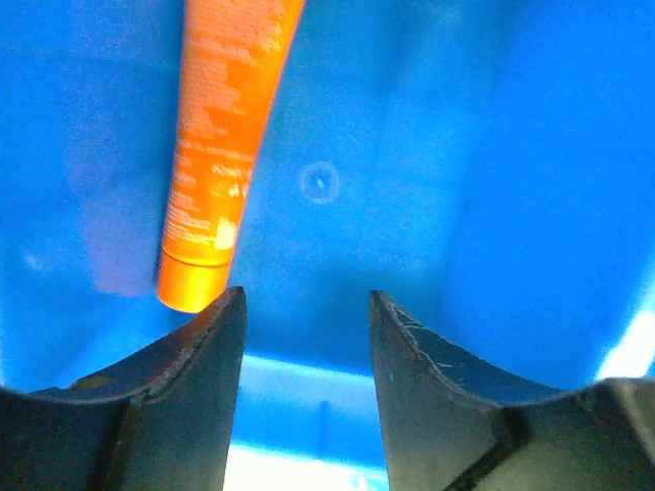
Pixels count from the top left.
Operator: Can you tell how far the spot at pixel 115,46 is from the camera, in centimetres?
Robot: Looks like 12.1 cm.
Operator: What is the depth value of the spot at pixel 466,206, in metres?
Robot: Somewhere near 0.192 m.
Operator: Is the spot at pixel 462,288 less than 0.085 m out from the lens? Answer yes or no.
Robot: No.
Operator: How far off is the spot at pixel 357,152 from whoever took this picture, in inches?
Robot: About 7.3 in from the camera.
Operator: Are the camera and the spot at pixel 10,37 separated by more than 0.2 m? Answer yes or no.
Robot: No.
